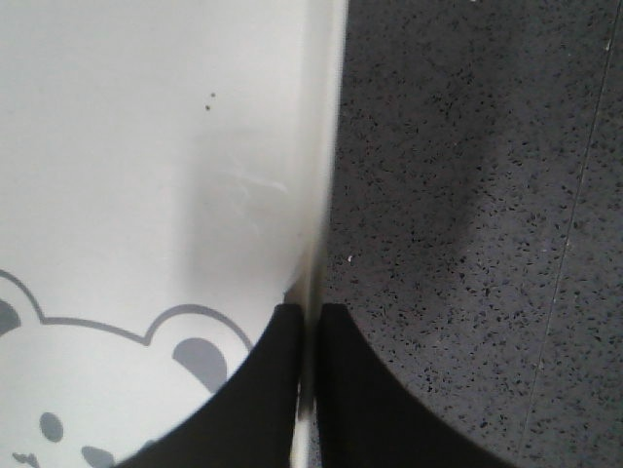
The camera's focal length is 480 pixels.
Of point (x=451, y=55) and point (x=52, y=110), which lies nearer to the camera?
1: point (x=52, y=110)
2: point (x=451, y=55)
1
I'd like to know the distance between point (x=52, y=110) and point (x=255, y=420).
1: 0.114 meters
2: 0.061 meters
1
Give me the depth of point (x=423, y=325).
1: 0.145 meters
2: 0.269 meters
2
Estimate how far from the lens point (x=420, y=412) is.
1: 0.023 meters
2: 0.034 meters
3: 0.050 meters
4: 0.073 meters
4
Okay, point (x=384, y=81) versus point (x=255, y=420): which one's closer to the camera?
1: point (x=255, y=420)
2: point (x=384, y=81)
1
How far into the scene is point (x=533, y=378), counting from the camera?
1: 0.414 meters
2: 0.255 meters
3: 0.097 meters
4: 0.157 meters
2
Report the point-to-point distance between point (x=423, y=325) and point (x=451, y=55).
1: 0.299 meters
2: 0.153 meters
2
